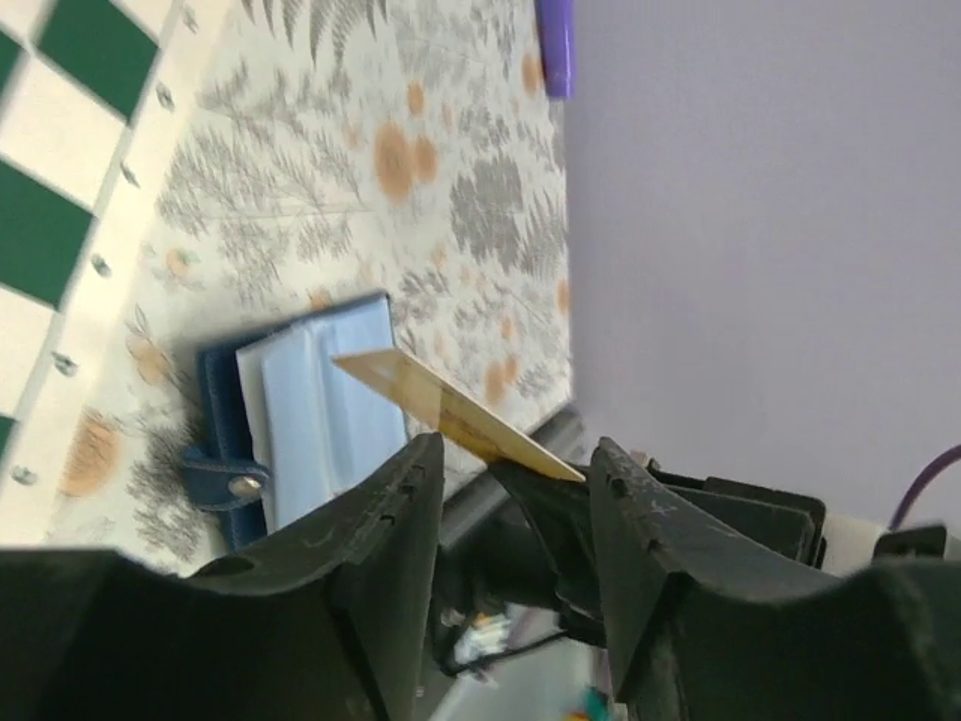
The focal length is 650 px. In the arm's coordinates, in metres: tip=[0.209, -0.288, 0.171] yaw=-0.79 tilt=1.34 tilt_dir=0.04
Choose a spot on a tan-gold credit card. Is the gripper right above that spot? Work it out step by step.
Tan-gold credit card: at (385, 368)
Where the gripper would land: (27, 410)
Error right in the picture ≈ 0.046 m
Error up in the picture ≈ 0.014 m
Picture right, in the arm's axes = (cos(yaw), sin(yaw)) = (cos(-0.79), sin(-0.79)) = (0.704, -0.710)
Picture up, in the arm's axes = (-sin(yaw), cos(yaw)) = (0.710, 0.704)
Move = error right * picture right + error up * picture up = 0.046 * (0.704, -0.710) + 0.014 * (0.710, 0.704) = (0.042, -0.023) m
New position = tip + move = (0.209, -0.288) + (0.042, -0.023) = (0.251, -0.311) m
Distance to move = sqrt(0.042^2 + (-0.023)^2) = 0.048 m
Lined up (within 0.02 m)? 0.048 >= 0.02, so no
